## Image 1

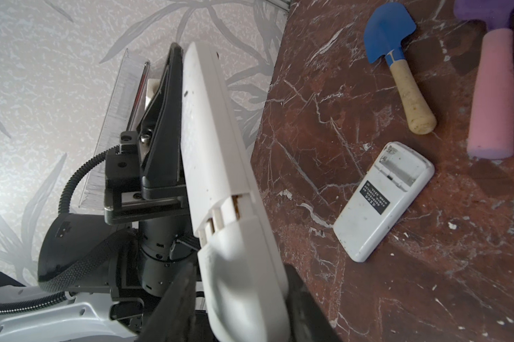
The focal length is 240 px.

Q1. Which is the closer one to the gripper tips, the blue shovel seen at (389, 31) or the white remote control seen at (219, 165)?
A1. The white remote control.

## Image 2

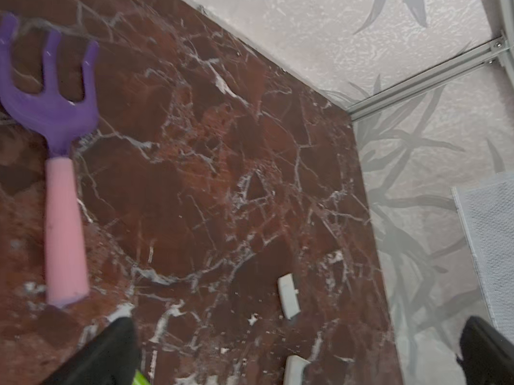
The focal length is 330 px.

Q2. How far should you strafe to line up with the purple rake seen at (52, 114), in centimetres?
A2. Left: 20.2 centimeters.

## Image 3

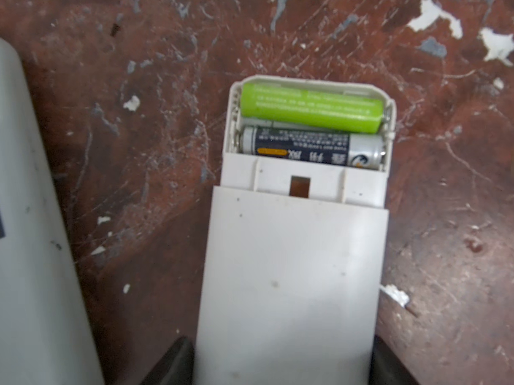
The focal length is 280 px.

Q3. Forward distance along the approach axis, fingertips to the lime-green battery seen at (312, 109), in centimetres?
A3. 2.4 centimeters.

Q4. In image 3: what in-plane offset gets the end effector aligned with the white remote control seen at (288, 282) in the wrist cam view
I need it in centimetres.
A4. Right: 0.3 centimeters and up: 3.1 centimeters.

